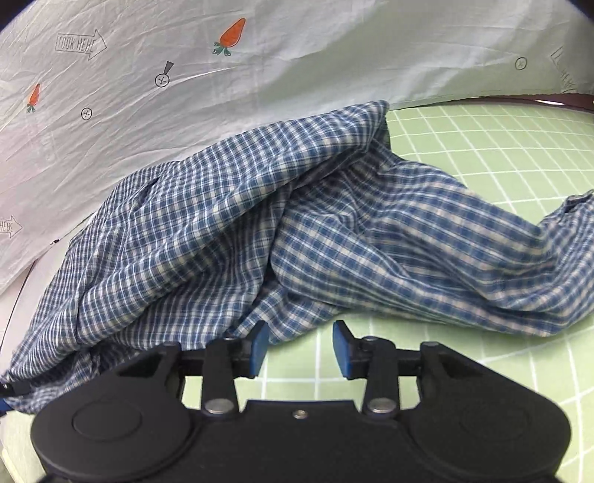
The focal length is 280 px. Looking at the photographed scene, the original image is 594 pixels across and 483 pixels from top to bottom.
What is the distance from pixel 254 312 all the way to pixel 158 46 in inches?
17.03

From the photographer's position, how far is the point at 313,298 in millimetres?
196

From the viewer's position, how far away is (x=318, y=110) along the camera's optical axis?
39.1 cm

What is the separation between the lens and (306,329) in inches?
7.60

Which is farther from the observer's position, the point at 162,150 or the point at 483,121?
the point at 162,150

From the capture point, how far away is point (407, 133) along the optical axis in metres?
0.32

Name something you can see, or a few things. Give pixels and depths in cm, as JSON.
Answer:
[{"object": "mat", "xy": [482, 155], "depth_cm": 25.7}]

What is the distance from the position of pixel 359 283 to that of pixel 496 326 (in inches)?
3.87

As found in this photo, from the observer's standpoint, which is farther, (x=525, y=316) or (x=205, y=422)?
(x=525, y=316)

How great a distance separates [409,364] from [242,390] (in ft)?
0.45

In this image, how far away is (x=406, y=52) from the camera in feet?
0.99

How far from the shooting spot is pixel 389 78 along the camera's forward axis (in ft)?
1.12

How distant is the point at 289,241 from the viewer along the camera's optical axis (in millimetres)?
191

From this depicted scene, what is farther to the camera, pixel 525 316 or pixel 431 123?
pixel 431 123

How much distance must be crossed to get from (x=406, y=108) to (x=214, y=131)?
0.32 meters

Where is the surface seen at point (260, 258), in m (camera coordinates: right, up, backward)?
(-0.029, 0.001, -0.195)

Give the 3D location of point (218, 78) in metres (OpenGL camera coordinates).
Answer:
(-0.132, 0.287, -0.354)

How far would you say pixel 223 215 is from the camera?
169 millimetres
